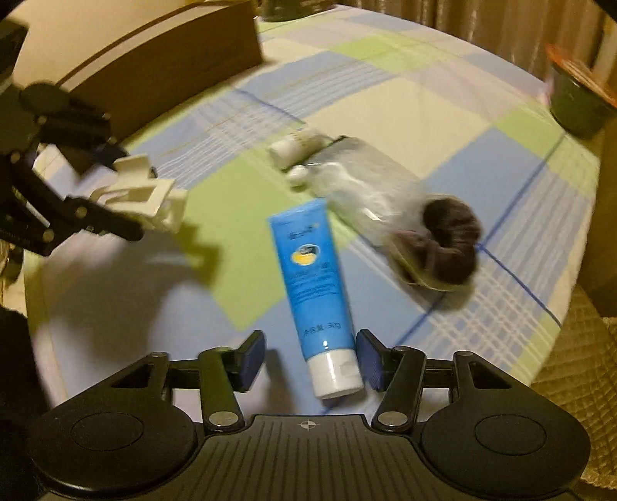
> Between the point at [343, 272] and the point at [345, 367], which is at greater depth?
Probably the point at [343, 272].
> what depth is the point at [244, 293] at
It's about 7.8 in away.
> For this image, determine the depth of the point at [374, 479].
About 1.5 in from the camera.
> So how far away from us is the point at [160, 60] in this picture?
It's roughly 10.7 in from the lens.
> What's the length of the vector from the point at [244, 293] to the point at [160, 60]?
I get 13.2 in.
